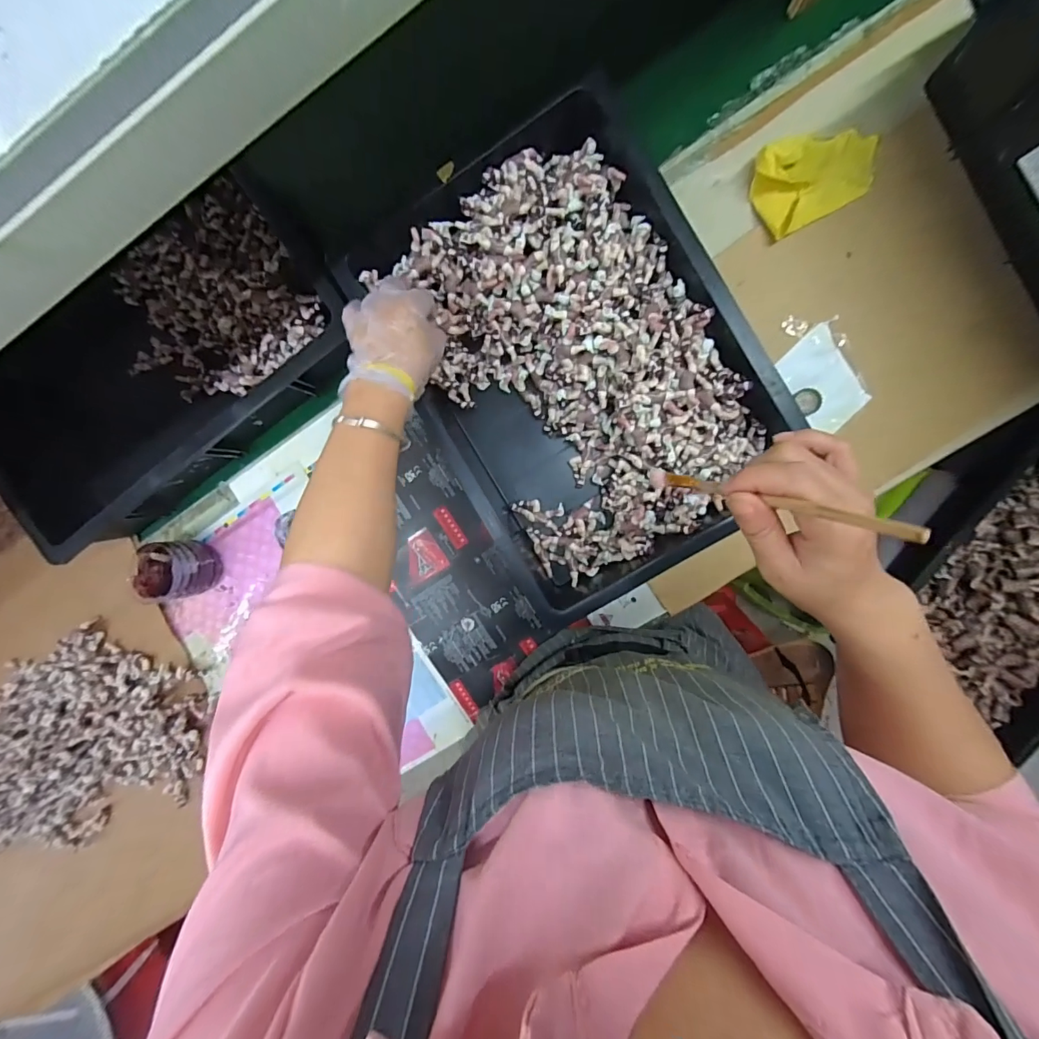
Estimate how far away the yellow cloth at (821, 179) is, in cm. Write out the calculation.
Edge pixels: (750, 203), (878, 139)
True size ≈ 15.1 cm
Size in pixels = √((878 − 750)² + (203 − 139)²) = 143 px
Focal length ≈ 440 px
Depth = focal length × true size / size in pixels = 440 × 15.1 / 143 = 46.5 cm
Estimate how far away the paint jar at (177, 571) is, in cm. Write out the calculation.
Edge pixels: (135, 571), (223, 571)
True size ≈ 10.9 cm
Size in pixels = 223 − 135 = 88 px
Depth = focal length × true size / size in pixels = 440 × 10.9 / 88 = 54.5 cm
